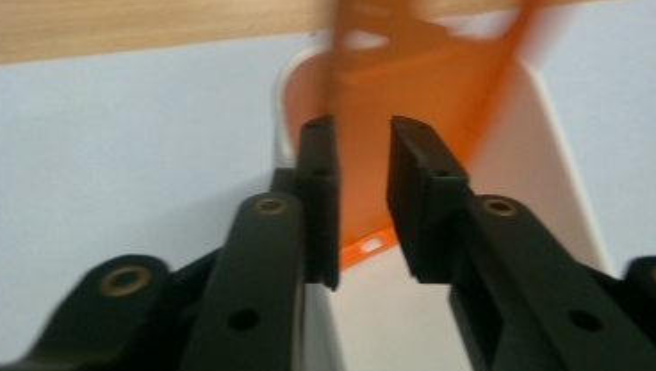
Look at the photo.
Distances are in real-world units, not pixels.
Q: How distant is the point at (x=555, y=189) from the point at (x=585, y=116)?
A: 16.6 centimeters
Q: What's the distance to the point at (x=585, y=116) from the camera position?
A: 26.0 centimeters
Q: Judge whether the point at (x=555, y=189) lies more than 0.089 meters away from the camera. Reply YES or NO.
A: YES
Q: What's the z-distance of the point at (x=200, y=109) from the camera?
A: 20.7 centimeters
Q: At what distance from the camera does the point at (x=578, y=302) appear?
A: 5.5 centimeters
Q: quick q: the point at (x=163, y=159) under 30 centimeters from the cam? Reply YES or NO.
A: YES
